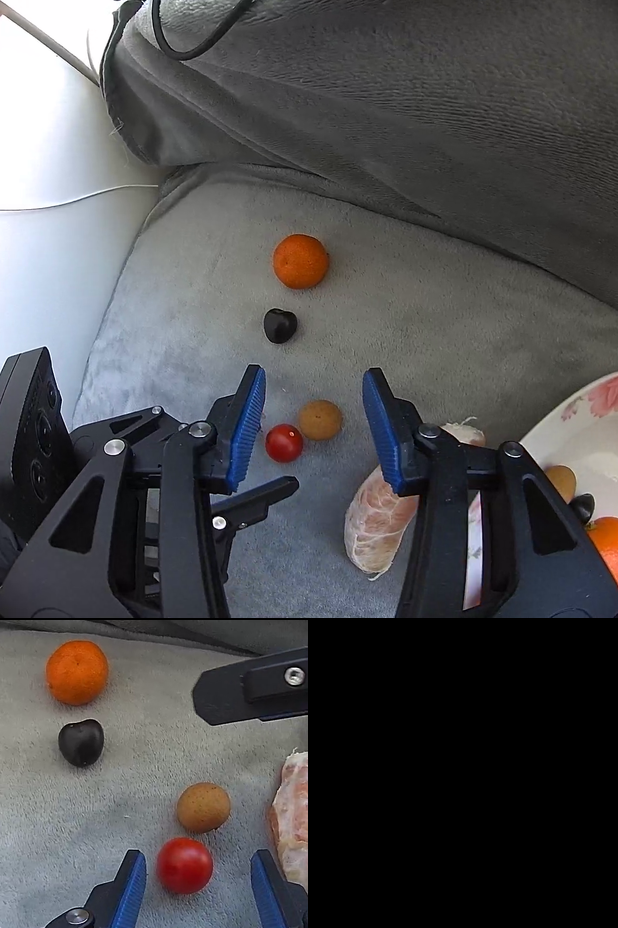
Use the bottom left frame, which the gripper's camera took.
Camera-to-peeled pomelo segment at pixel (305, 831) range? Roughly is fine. 0.15 meters.
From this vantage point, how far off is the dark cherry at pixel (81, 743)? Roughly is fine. 0.14 meters.
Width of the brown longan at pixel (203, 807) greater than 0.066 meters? No.
